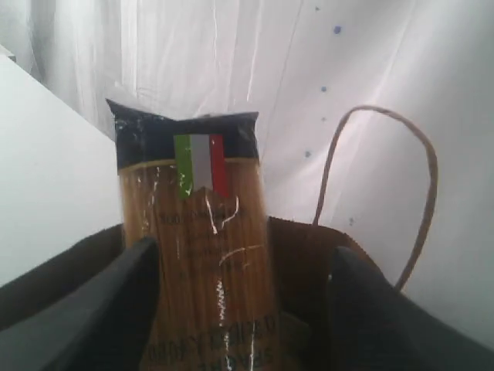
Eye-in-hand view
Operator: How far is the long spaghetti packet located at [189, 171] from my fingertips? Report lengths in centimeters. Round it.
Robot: 9 cm
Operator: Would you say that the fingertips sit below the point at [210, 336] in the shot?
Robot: no
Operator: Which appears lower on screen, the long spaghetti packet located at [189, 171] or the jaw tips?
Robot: the jaw tips
